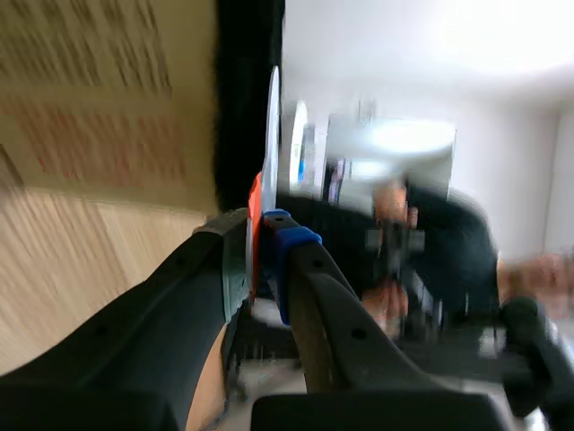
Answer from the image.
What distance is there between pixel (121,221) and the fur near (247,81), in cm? 18.3 cm
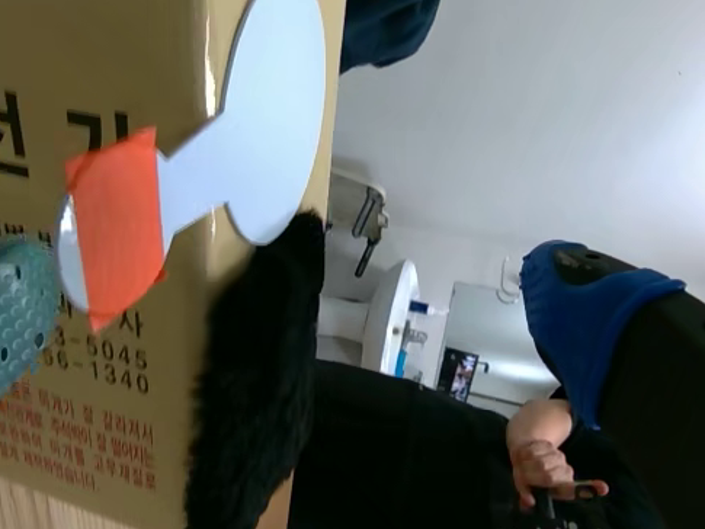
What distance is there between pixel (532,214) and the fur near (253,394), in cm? 226.2 cm
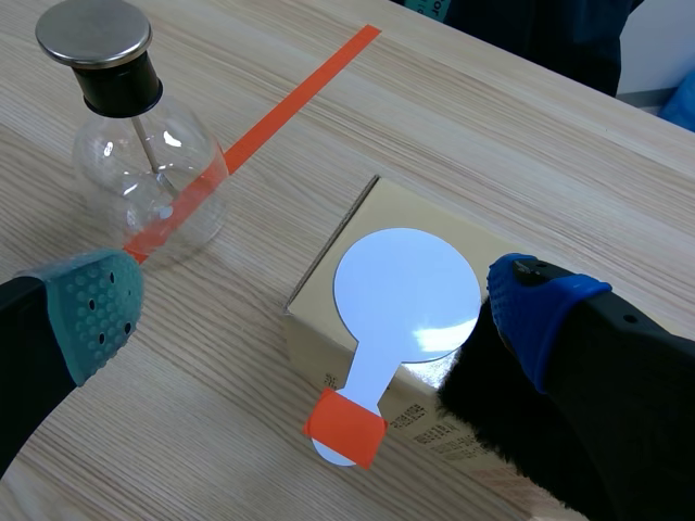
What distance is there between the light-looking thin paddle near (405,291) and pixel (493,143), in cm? 28.1 cm
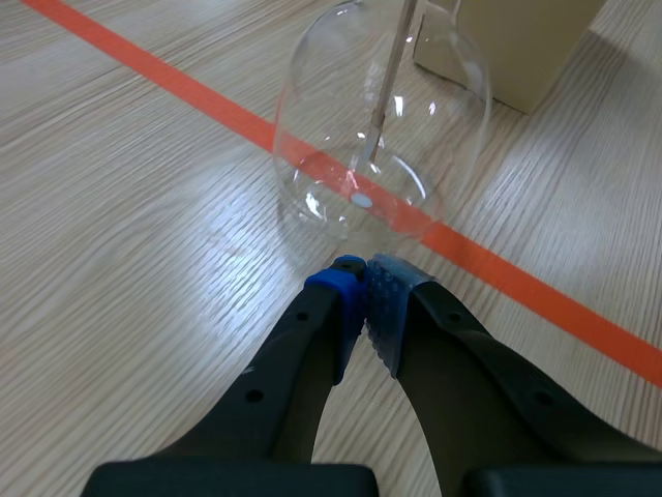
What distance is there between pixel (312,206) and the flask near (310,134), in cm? 5.5 cm
